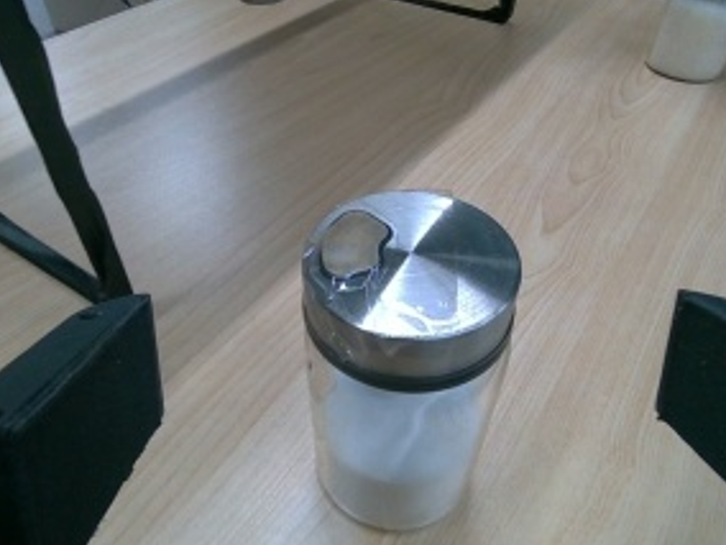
Q: Please tell me the depth of the spot at [630, 98] as seen from the camera. Use millimetres. Reply in plain English.
A: The depth is 451 millimetres.
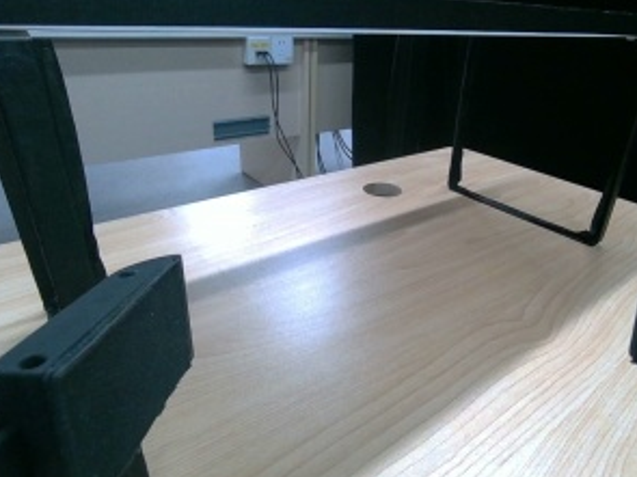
Q: Please tell me the depth of the spot at [165, 303] as seen from the camera. Use millimetres. Reply in plain English.
A: The depth is 87 millimetres.
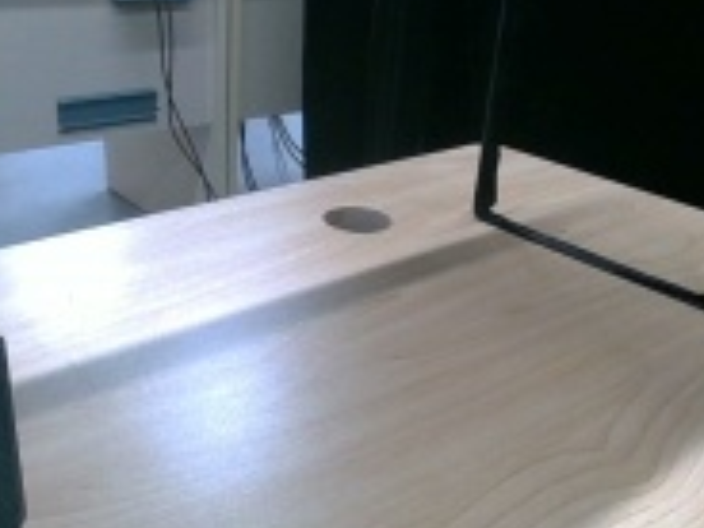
Q: Please tell me the depth of the spot at [522, 40] as seen from the camera. Use millimetres. Reply in plain English.
A: The depth is 703 millimetres.
